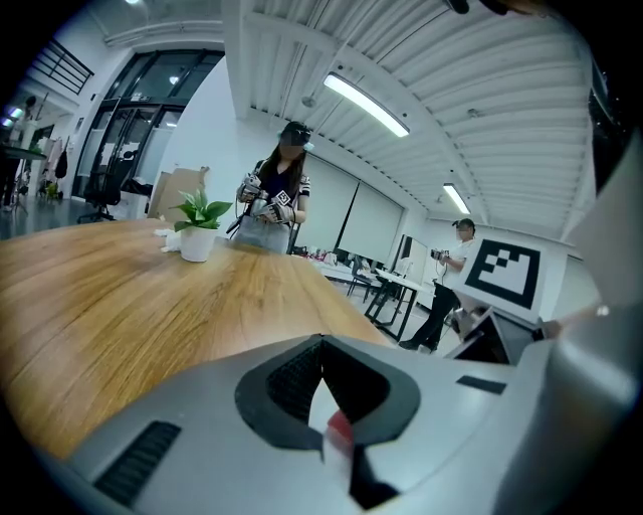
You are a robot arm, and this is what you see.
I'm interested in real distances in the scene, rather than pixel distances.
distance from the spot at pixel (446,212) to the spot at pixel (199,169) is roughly 20.1 feet
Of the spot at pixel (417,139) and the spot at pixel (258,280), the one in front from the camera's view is the spot at pixel (258,280).
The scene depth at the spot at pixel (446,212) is 11.9 feet.
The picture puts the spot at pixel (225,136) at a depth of 6.9 feet.
